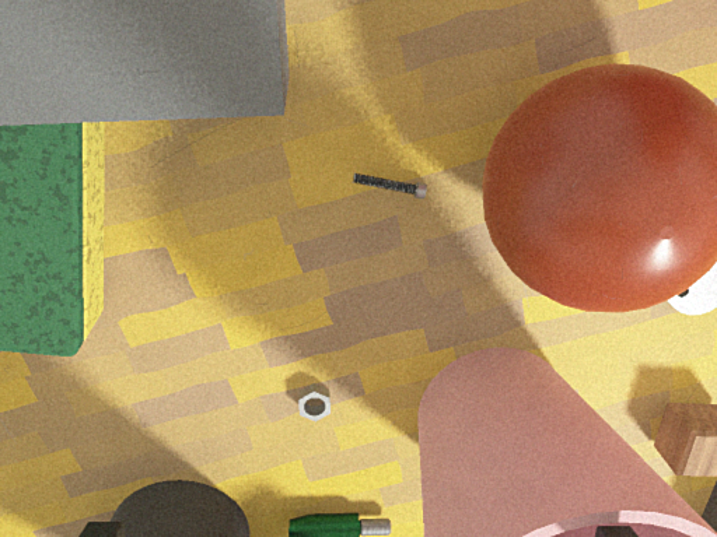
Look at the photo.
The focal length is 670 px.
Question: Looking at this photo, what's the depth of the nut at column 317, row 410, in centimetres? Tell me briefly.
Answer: Somewhere near 21.0 centimeters.

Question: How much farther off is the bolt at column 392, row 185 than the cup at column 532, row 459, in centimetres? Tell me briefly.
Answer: The bolt at column 392, row 185 is farther by 3.2 centimeters.

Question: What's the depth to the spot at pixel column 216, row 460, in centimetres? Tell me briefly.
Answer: Somewhere near 21.8 centimeters.

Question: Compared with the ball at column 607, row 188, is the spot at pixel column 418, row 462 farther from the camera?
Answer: yes

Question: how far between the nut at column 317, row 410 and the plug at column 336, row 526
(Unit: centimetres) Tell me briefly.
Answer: It's about 4.3 centimeters.

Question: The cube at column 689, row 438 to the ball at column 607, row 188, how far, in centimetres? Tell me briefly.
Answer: About 11.6 centimeters, straight-line.

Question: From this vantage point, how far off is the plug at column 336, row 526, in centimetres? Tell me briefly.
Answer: I'd estimate 22.2 centimeters.

